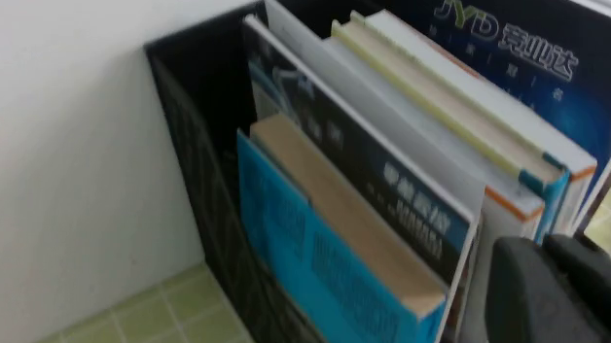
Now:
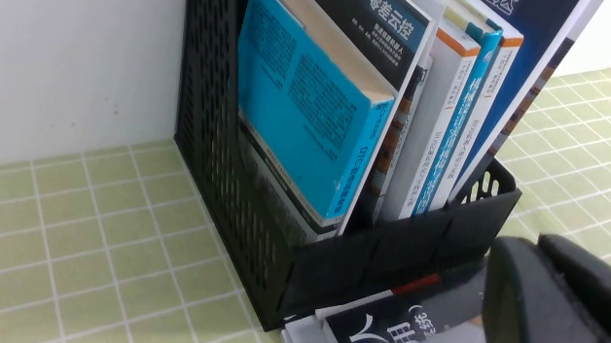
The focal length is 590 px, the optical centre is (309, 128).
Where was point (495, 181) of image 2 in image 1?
hidden
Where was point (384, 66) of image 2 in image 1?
[424, 253]
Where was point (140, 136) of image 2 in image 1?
[167, 270]
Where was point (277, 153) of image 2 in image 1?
[317, 324]
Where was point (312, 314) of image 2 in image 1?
out of view
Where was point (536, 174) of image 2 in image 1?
out of view
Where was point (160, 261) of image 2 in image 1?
out of view
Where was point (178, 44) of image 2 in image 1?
[178, 178]
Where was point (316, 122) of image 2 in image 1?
[354, 314]
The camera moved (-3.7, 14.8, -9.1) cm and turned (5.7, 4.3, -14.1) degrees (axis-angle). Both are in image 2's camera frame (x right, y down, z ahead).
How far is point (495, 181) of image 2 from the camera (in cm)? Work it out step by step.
In image 1: hidden, so can't triangulate
Depth by eye ~ 60.0 cm
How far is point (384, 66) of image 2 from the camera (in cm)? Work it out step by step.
In image 1: (424, 253)
Lens distortion: small
Without the rotation = (424, 253) rotated by (-5.7, -4.3, 14.1) degrees = (340, 333)
Parallax in y = 333 - 66 = 267 px
Pixels from centre = 333 - 128 = 205 px
Depth = (focal length * move down - pixels from centre * move ahead) / parallax = (590 * 14.8 - 205 * (-9.1)) / 267 = (8732 - (-1865.5)) / 267 = 10597.5 / 267 = 39.7 cm
